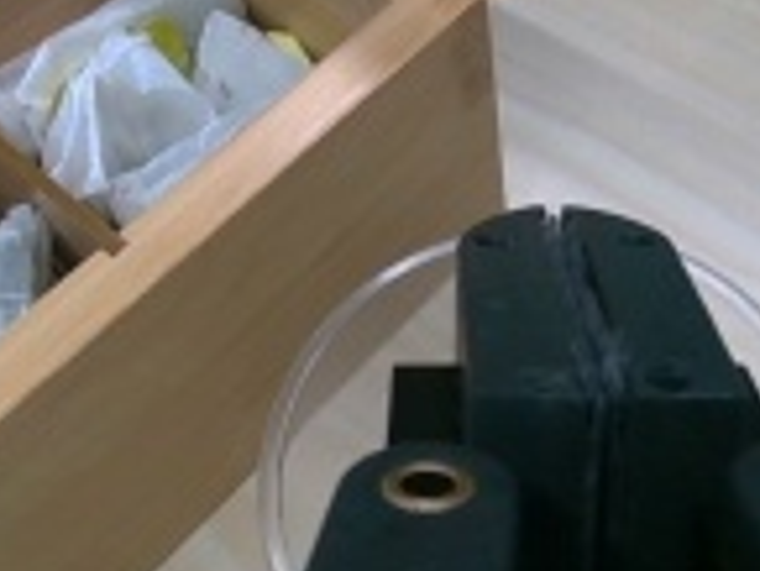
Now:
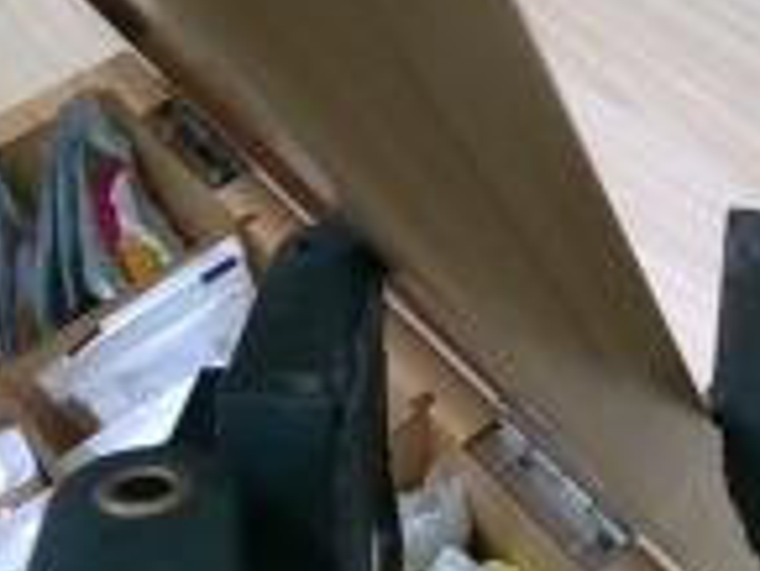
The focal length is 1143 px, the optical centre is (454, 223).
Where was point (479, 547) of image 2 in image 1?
[255, 17]
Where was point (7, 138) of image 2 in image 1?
out of view
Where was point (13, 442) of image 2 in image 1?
out of view
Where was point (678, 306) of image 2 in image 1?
out of view
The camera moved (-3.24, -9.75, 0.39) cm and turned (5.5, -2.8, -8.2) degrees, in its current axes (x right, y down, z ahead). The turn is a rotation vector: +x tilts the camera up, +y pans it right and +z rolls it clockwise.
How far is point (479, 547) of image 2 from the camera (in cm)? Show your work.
Match in image 1: (255, 17)
Lens distortion: small
Without the rotation = (255, 17) rotated by (-5.5, 2.8, 8.2) degrees = (337, 108)
Parallax in y = 108 - 547 = -439 px
Pixels from centre = 108 - 223 = -115 px
Depth = (focal length * move down - pixels from centre * move ahead) / parallax = (1143 * (-9.75) - (-115) * 0.39) / (-439) = (-11144.25 - (-44.85)) / (-439) = -11099.4 / (-439) = 25.3 cm
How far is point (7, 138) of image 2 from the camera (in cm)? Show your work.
Match in image 1: out of view, so can't triangulate
Depth ≈ 30.5 cm
